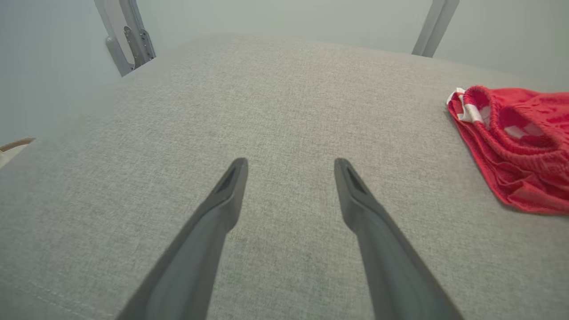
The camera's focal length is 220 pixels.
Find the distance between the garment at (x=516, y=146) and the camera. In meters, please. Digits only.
0.171
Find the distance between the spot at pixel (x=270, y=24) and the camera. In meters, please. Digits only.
0.701
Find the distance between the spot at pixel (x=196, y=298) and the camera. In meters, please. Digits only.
0.061
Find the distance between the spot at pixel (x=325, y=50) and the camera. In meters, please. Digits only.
0.369
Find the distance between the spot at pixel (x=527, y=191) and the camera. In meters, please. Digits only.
0.152
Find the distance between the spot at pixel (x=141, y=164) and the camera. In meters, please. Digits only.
0.184
